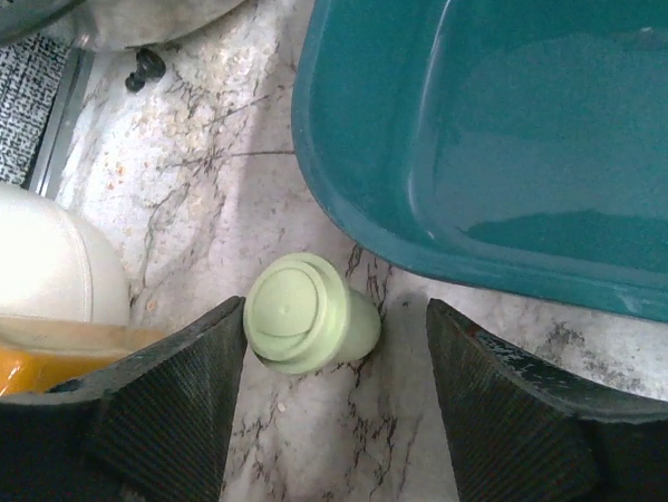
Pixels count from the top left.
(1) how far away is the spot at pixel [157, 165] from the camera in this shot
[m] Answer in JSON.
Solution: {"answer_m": 0.223}
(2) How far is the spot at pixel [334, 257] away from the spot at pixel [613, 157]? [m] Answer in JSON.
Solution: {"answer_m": 0.099}
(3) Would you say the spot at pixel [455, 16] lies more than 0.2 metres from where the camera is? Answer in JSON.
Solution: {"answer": false}
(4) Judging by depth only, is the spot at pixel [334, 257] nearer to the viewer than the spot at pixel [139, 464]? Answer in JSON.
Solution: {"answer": false}
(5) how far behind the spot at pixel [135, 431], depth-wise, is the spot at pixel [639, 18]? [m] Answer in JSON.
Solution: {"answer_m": 0.069}
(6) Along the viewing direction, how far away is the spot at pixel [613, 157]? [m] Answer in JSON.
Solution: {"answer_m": 0.132}
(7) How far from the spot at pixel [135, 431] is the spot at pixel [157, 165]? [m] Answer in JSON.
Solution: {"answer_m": 0.179}
